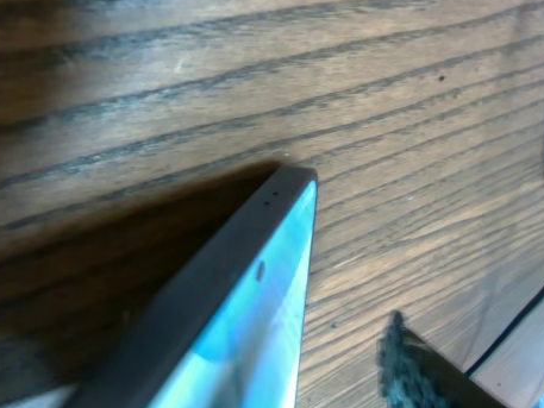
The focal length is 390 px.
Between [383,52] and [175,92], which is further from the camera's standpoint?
[383,52]

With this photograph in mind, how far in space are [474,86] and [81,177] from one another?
0.383 feet

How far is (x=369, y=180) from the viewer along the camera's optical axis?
112mm

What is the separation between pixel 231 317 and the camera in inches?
2.41

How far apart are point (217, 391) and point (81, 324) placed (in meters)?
0.036

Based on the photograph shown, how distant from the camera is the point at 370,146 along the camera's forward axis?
0.106m

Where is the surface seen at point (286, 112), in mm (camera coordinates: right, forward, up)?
(3, 86, 20)

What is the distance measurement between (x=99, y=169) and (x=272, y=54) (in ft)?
0.131

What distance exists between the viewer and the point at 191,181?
0.080m

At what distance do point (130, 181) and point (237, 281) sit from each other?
0.029 m

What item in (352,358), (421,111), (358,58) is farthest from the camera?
(352,358)

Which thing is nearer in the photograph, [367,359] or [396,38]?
[396,38]

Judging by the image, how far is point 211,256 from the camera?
0.226 ft

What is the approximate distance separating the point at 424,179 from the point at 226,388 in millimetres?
95

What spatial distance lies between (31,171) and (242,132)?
3.8cm

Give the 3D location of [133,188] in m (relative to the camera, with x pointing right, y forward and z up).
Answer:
(-0.026, 0.074, 0.003)

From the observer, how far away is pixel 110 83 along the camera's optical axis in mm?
65

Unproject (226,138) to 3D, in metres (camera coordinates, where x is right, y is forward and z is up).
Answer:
(-0.009, 0.081, 0.014)

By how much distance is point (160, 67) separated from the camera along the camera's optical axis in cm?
6.8

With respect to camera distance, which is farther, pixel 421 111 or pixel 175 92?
pixel 421 111

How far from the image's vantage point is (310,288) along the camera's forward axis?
118 mm

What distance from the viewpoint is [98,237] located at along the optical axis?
0.245ft

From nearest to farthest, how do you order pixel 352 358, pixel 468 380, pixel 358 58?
pixel 468 380, pixel 358 58, pixel 352 358
